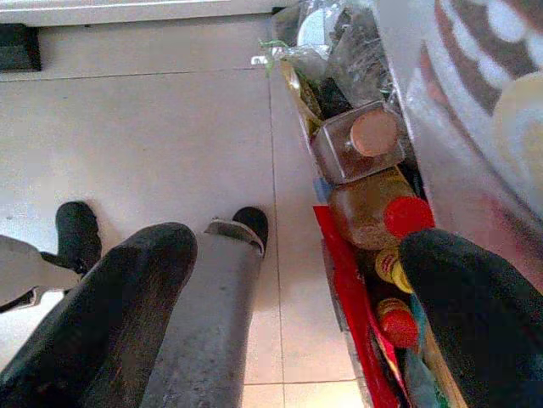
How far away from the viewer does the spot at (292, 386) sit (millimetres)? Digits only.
675
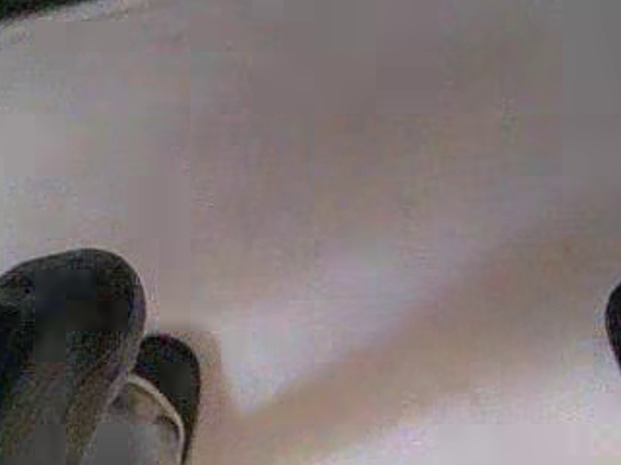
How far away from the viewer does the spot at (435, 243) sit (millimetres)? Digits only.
623
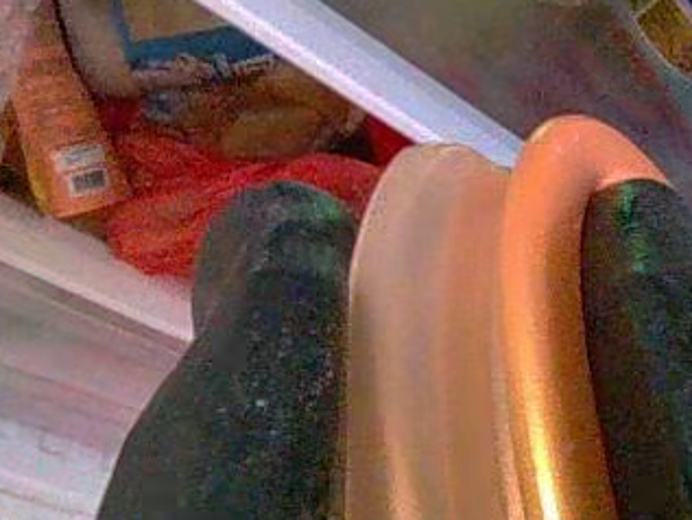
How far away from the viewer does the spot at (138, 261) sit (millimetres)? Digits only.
490
